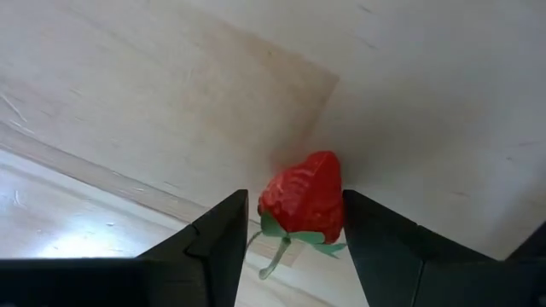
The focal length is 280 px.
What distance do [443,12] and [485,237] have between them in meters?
0.096

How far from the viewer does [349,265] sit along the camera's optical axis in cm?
13.1

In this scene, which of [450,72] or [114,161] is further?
[114,161]

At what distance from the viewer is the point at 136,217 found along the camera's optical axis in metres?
0.128

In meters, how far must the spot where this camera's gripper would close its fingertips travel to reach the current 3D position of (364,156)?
0.032

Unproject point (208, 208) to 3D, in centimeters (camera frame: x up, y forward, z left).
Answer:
(-2.3, 12.3, 3.0)

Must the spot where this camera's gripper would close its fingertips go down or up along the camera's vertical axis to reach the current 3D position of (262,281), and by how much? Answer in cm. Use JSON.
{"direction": "down", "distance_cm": 4.4}

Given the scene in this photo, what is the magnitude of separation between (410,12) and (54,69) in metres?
0.130

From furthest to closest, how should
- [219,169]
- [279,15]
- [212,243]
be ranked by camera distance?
[219,169], [279,15], [212,243]

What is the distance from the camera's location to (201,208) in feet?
0.405

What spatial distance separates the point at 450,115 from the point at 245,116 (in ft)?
0.251

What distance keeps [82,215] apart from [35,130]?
0.043 m

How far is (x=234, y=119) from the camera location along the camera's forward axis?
0.107 metres

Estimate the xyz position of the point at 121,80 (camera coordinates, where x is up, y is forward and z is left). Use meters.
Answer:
(0.029, 0.104, 0.058)

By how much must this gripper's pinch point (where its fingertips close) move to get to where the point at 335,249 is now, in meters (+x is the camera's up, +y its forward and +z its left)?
(-0.022, 0.012, -0.017)

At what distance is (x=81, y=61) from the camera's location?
0.336ft

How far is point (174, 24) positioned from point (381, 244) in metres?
0.097

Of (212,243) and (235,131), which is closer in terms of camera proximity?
(212,243)

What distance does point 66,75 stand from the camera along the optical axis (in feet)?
0.343

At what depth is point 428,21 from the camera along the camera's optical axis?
91 mm

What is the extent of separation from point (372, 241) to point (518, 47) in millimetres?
82

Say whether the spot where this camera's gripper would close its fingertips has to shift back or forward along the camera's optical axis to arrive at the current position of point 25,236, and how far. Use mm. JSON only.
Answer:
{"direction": "forward", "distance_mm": 26}

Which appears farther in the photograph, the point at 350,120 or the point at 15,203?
the point at 15,203

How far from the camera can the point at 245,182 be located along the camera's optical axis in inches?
4.62

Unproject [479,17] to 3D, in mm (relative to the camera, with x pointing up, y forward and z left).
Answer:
(46, 90, -67)

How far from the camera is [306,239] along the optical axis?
9.9 centimetres

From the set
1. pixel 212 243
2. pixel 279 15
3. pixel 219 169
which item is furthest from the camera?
pixel 219 169
